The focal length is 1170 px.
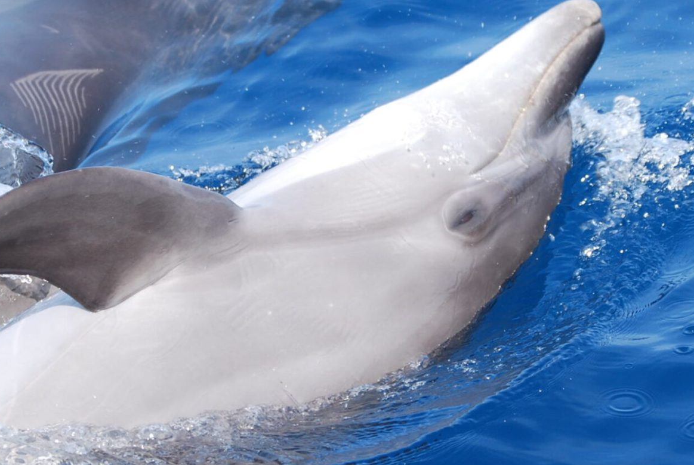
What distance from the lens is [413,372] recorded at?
5.02 metres

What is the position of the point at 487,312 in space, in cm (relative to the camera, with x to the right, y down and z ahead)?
(64, 37, 542)

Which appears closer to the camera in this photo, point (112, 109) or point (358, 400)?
point (358, 400)

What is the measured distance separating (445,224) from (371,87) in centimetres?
332

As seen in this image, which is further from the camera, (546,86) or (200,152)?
(200,152)

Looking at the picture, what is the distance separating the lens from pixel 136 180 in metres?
4.34

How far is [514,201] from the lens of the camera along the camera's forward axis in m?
5.49

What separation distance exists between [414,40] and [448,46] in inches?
11.5

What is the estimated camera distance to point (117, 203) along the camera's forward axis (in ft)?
14.1

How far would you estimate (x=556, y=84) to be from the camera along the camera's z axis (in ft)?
18.6

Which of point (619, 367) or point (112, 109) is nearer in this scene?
point (619, 367)

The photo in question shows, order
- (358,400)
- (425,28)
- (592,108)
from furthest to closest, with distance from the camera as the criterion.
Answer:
(425,28) > (592,108) > (358,400)

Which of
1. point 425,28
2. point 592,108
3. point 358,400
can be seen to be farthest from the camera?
point 425,28

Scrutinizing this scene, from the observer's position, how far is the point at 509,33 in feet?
30.4

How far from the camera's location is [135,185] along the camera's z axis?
4333 mm

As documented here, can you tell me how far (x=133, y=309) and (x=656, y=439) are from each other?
2.22 m

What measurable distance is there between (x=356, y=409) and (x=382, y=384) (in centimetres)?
17

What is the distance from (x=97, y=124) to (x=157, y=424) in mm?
3976

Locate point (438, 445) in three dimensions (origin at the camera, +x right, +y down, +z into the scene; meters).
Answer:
(0.37, 0.87, 4.81)

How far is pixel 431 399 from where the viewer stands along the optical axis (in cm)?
496

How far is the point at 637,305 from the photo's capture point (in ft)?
18.8

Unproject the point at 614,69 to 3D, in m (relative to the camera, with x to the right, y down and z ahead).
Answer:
(1.88, -1.15, 8.35)

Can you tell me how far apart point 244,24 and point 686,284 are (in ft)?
15.6
